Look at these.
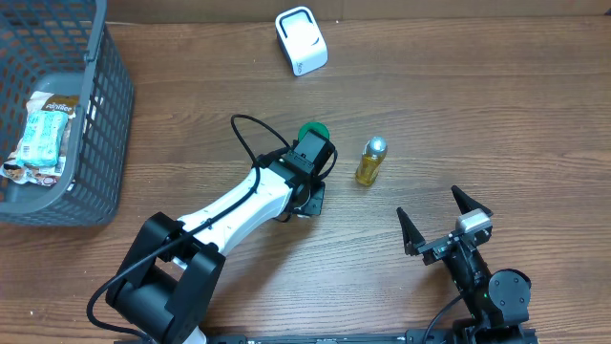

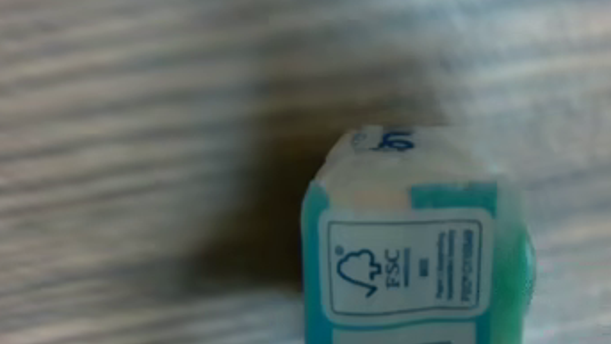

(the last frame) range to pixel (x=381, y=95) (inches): 4.4
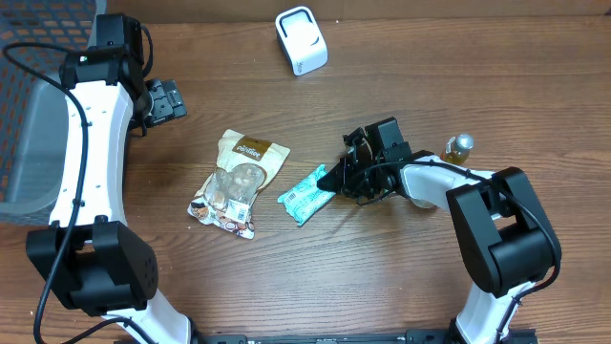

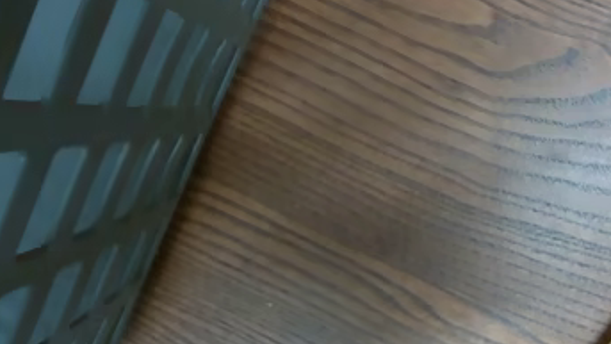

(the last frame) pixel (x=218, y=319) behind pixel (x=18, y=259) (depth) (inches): 5.9
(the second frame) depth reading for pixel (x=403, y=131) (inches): 4.1
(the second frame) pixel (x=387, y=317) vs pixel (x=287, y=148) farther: pixel (x=287, y=148)
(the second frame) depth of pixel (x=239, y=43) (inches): 4.4
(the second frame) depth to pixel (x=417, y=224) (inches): 2.5
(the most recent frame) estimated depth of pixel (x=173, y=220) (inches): 11.3
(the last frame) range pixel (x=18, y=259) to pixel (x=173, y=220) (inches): 5.9
